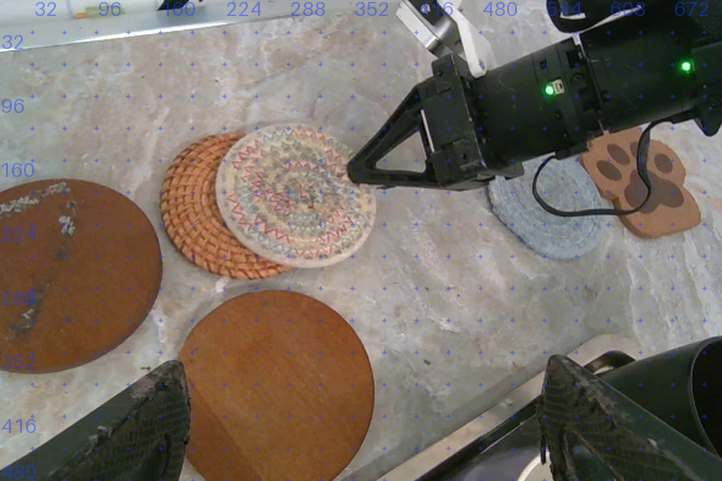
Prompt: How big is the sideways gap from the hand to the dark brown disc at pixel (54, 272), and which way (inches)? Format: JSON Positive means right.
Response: {"right_in": -6.5}

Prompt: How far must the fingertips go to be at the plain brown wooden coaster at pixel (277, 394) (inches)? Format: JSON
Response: {"estimate_in": 7.0}

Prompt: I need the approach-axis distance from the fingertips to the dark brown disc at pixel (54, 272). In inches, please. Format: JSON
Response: {"estimate_in": 5.6}

